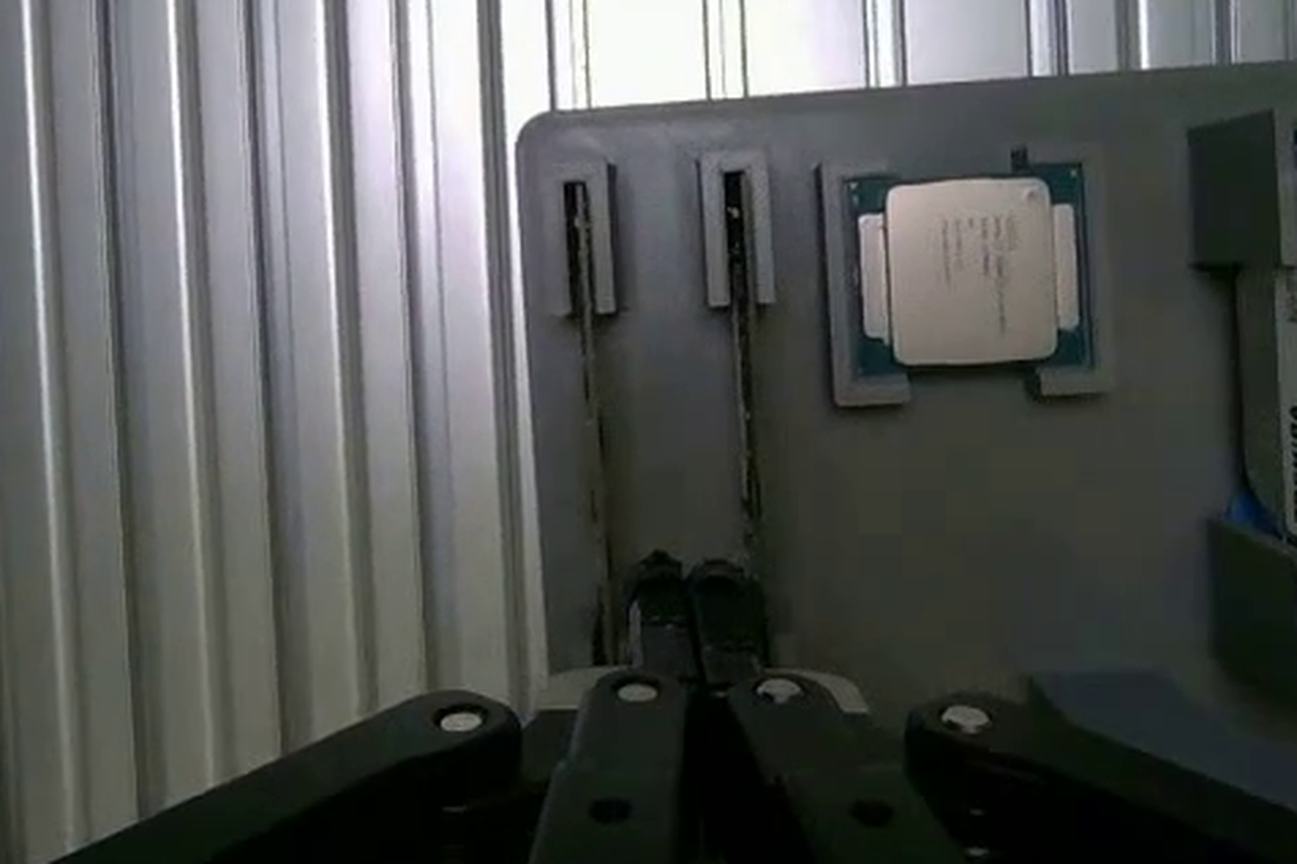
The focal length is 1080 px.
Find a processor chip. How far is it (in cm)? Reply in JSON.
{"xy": [968, 243], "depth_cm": 24.5}
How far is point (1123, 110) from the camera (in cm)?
25.5
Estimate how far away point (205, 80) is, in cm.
27.7
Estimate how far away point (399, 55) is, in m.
0.275
